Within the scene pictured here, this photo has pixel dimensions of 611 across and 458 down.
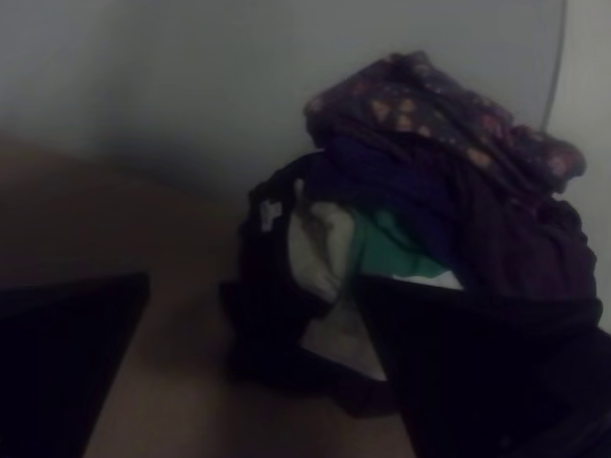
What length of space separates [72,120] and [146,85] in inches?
8.49

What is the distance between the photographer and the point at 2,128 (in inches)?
22.88

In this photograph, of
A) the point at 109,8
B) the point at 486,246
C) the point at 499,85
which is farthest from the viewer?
the point at 499,85

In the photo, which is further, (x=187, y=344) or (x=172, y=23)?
(x=172, y=23)

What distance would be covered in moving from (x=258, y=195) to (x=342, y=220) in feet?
0.489

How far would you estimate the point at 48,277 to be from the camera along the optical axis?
245mm

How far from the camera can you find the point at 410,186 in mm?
222

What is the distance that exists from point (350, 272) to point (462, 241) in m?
0.082

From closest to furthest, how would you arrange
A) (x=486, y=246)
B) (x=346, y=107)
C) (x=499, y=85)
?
(x=486, y=246)
(x=346, y=107)
(x=499, y=85)

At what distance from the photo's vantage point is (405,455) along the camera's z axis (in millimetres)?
215

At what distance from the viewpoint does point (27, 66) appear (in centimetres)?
52.4

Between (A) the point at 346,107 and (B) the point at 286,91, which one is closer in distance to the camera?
(A) the point at 346,107

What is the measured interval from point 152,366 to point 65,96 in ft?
2.251

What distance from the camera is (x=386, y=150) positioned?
229 mm

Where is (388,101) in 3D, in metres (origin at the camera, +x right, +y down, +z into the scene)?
(0.065, -0.093, 0.232)

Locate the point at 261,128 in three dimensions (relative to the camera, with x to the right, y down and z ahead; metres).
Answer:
(-0.083, -0.194, 0.622)

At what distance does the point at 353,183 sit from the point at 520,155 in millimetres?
126

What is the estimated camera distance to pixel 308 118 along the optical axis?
10.46 inches

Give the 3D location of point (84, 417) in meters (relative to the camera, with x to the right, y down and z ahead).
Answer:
(-0.052, 0.050, 0.060)

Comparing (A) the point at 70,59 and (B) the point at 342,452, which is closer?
(B) the point at 342,452

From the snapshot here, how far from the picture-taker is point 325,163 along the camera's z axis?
0.241 m

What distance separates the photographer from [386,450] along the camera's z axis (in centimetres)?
21.6

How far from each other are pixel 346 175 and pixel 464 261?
0.105 m
